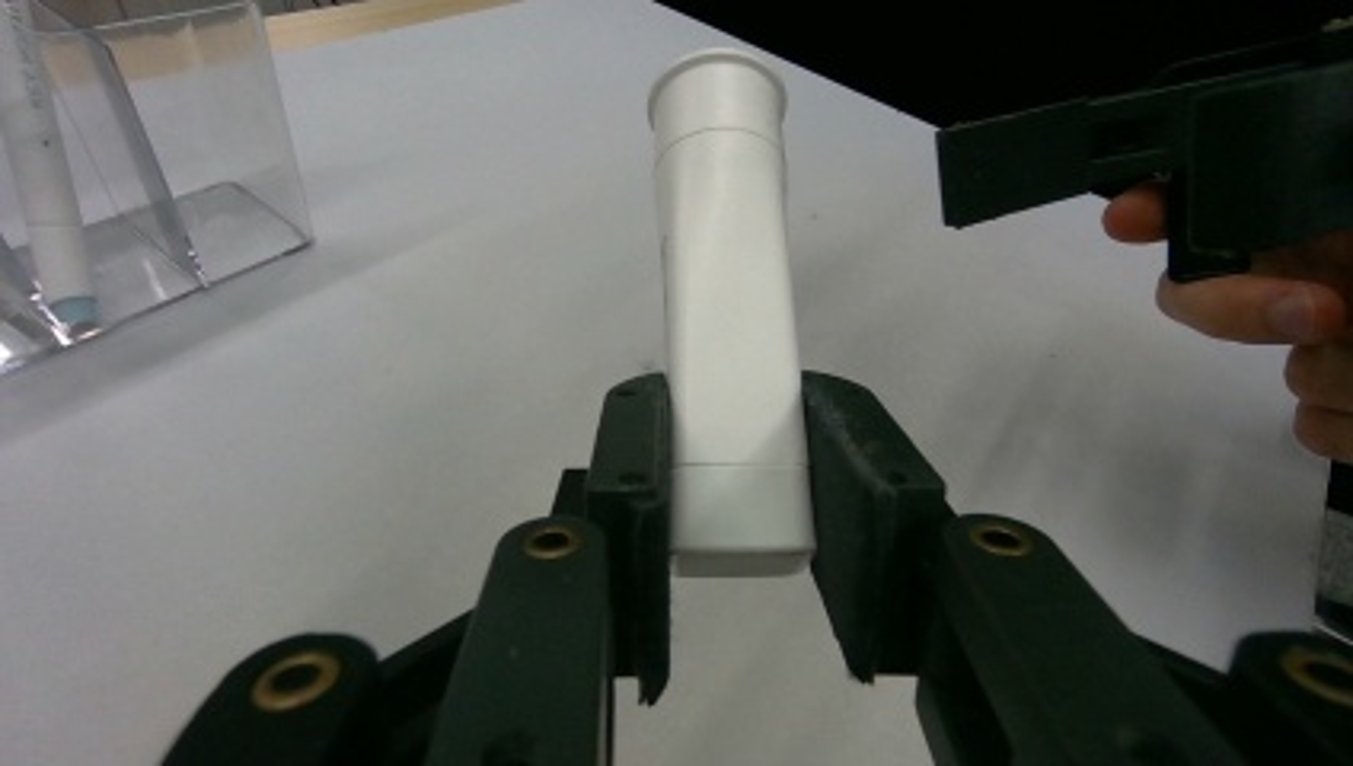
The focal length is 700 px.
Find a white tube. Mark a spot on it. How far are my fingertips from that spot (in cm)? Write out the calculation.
Where the fingertips would meet: pixel (735, 429), depth ≈ 11.4 cm
White tube: pixel (729, 301), depth ≈ 9.5 cm
Ahead = object depth - fingertip depth = 9.5 - 11.4 = -1.9 cm
Right of the fingertips ≈ -0.2 cm
Down from the fingertips ≈ -1.9 cm
Straight-line distance = √(ahead² + right² + down²) = √((-1.9)² + (-0.2)² + (-1.9)²) = 2.7 cm
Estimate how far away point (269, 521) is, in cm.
18.1
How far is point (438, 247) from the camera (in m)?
0.273
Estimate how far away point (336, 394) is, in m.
0.214
